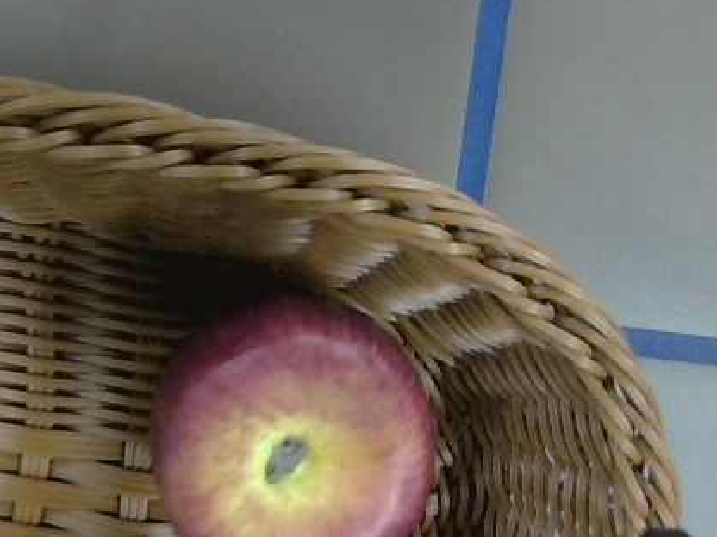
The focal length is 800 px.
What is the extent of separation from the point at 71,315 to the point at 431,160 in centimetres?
13.2

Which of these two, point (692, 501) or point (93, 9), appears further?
point (692, 501)

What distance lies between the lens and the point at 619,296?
29.7cm

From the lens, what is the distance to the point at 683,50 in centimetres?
28.8

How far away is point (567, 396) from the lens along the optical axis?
0.23 meters

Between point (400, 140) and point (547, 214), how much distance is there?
59 mm

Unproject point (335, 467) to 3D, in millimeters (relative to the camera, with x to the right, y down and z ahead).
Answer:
(-6, 53, 215)

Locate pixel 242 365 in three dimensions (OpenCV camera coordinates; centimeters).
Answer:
(-3.1, 2.6, 21.0)

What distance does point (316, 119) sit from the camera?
275mm

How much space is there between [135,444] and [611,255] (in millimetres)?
179

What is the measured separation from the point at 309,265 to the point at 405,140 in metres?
0.07

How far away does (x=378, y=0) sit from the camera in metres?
0.27

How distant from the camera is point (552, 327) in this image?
207 millimetres

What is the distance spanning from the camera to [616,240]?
29.5cm

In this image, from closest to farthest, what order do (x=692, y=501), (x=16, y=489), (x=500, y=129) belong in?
(x=16, y=489) < (x=500, y=129) < (x=692, y=501)

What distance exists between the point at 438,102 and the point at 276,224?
0.09m

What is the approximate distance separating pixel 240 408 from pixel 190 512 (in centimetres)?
3.0

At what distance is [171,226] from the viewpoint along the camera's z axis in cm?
23.6

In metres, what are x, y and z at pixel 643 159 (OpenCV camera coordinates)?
(0.103, -0.039, 0.292)

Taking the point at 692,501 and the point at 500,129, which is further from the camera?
the point at 692,501

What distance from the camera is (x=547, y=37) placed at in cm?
28.1

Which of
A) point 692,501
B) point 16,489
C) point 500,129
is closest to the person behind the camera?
point 16,489
